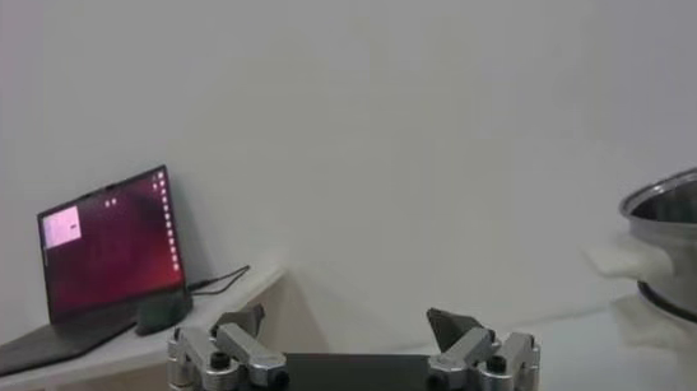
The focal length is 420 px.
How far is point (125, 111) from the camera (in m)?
0.856
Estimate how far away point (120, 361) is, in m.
0.498
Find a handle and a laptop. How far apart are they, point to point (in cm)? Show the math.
Handle: pixel (632, 259), depth ≈ 32.7 cm
Laptop: pixel (108, 245), depth ≈ 87.5 cm
Offset across the image ≈ 70.4 cm
Depth offset = 87.5 - 32.7 = 54.8 cm
Straight-line distance = sqrt(offset across the image^2 + depth offset^2) = sqrt(70.4^2 + 54.8^2) = 89.2 cm
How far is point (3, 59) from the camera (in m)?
0.920
